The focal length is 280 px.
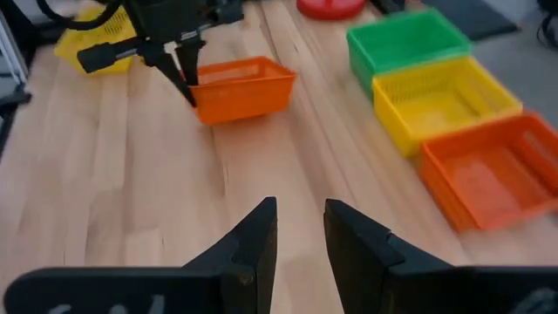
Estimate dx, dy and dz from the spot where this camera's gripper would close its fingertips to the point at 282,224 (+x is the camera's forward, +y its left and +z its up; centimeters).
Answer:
(24.8, 0.4, -6.4)

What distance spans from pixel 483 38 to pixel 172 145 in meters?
2.246

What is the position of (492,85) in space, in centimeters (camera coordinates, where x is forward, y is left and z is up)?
(38.5, -29.3, 10.0)

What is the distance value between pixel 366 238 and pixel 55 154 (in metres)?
0.522

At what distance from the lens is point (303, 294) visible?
1.025 feet

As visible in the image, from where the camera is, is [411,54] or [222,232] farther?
[411,54]

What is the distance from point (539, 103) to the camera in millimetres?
1545

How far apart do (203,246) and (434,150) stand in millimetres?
312

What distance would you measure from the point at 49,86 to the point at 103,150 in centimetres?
22.7

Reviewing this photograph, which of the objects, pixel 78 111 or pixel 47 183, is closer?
pixel 47 183

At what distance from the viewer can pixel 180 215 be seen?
37.1cm

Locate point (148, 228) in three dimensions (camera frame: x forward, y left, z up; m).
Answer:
(0.363, 0.165, -0.089)

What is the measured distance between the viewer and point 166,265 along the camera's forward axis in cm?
33.6

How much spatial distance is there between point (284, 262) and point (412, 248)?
283 mm

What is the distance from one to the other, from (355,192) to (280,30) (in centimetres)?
39.2

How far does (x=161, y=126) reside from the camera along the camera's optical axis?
1.507 ft

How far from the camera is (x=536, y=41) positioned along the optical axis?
72.05 inches

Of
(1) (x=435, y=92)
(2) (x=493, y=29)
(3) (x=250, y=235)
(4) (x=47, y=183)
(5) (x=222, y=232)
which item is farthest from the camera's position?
(2) (x=493, y=29)

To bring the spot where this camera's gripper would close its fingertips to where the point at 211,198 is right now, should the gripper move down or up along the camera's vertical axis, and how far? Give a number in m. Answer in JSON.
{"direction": "down", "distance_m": 0.034}

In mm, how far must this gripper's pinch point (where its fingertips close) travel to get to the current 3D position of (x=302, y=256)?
246

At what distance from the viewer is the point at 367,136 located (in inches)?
16.80

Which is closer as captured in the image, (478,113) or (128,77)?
(478,113)

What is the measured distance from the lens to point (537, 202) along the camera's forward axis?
0.345 meters

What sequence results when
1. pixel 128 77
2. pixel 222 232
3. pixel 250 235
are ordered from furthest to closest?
pixel 128 77 → pixel 222 232 → pixel 250 235

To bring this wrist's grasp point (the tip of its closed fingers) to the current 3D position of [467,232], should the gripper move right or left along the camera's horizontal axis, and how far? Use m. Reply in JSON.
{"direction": "right", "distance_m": 0.218}

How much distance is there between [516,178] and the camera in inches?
14.41

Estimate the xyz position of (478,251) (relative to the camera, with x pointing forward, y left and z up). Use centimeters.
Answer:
(32.6, -23.2, -10.7)
